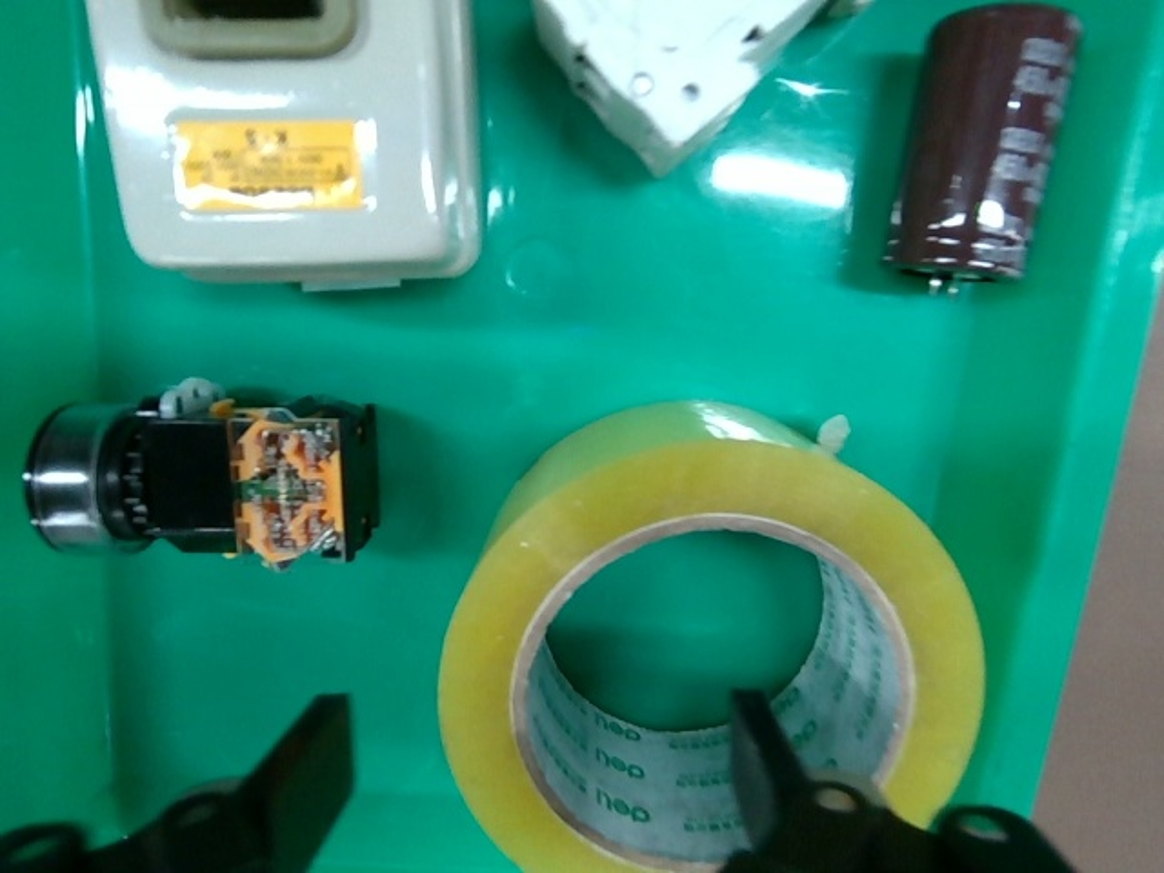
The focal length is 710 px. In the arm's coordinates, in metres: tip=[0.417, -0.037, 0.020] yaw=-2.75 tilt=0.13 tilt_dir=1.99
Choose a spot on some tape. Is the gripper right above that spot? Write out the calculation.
Tape: at (575, 790)
Going straight down, the gripper lands at: (543, 710)
Offset right in the image ≈ 0.008 m
Offset up in the image ≈ -0.013 m
Image right, in the arm's axes = (cos(yaw), sin(yaw)) = (cos(-2.75), sin(-2.75)) = (-0.924, -0.382)
Image up, in the arm's axes = (-sin(yaw), cos(yaw)) = (0.382, -0.924)
Move = offset right × image right + offset up × image up = 0.008 × (-0.924, -0.382) + (-0.013) × (0.382, -0.924) = (-0.012, 0.009) m
New position = tip + move = (0.417, -0.037) + (-0.012, 0.009) = (0.405, -0.028) m
Distance to move = √((-0.012)² + 0.009²) = 0.015 m
Lined up (within 0.02 m)? 0.015 < 0.02, so yes
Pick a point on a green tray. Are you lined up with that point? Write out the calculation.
Green tray: at (624, 290)
Going straight down, the gripper lands at: (543, 710)
Offset right in the image ≈ 0.021 m
Offset up in the image ≈ 0.095 m
Image right, in the arm's axes = (cos(yaw), sin(yaw)) = (cos(-2.75), sin(-2.75)) = (-0.924, -0.382)
Image up, in the arm's axes = (-sin(yaw), cos(yaw)) = (0.382, -0.924)
Move = offset right × image right + offset up × image up = 0.021 × (-0.924, -0.382) + 0.095 × (0.382, -0.924) = (0.017, -0.096) m
New position = tip + move = (0.417, -0.037) + (0.017, -0.096) = (0.434, -0.133) m
Distance to move = √(0.017² + (-0.096)²) = 0.097 m
Lined up (within 0.02 m)? 0.097 ≥ 0.02, so no
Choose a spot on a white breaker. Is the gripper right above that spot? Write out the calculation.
White breaker: at (293, 137)
Going straight down, the gripper lands at: (543, 710)
Offset right in the image ≈ -0.037 m
Offset up in the image ≈ 0.121 m
Image right, in the arm's axes = (cos(yaw), sin(yaw)) = (cos(-2.75), sin(-2.75)) = (-0.924, -0.382)
Image up, in the arm's axes = (-sin(yaw), cos(yaw)) = (0.382, -0.924)
Move = offset right × image right + offset up × image up = -0.037 × (-0.924, -0.382) + 0.121 × (0.382, -0.924) = (0.080, -0.098) m
New position = tip + move = (0.417, -0.037) + (0.080, -0.098) = (0.497, -0.135) m
Distance to move = √(0.080² + (-0.098)²) = 0.127 m
Lined up (within 0.02 m)? 0.127 ≥ 0.02, so no
